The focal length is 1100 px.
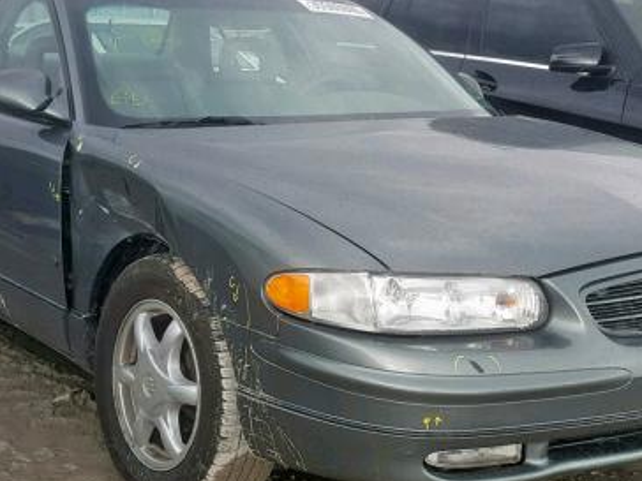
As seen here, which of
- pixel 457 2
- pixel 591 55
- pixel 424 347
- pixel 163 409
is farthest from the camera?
pixel 457 2

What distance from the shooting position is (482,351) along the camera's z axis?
248cm

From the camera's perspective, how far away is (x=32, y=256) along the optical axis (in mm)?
3530

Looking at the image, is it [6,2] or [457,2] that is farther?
[457,2]

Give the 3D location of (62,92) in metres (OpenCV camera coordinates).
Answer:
(-0.81, -0.46, 3.48)

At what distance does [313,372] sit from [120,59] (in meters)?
1.50

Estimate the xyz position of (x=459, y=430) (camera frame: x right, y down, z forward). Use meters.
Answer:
(0.31, 0.43, 2.44)

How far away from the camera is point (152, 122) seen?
3315 mm

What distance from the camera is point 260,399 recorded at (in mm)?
2606

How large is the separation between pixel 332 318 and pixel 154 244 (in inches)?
29.6

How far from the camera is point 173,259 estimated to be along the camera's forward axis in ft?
9.45

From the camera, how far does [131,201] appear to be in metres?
3.05

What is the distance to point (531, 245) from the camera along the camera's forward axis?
2.62m

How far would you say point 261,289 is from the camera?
257 cm

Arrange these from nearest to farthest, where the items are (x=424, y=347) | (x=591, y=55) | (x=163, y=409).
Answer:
(x=424, y=347) < (x=163, y=409) < (x=591, y=55)

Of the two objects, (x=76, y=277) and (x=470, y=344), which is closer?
(x=470, y=344)

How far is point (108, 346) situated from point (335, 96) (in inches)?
46.6

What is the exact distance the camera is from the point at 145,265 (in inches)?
116

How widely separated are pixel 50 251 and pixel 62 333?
261 mm

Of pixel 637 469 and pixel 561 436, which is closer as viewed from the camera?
pixel 561 436

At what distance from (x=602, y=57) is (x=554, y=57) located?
0.78 feet

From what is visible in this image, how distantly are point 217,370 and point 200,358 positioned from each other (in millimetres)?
89

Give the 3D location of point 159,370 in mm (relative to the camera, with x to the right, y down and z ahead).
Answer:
(-435, 352, 2961)
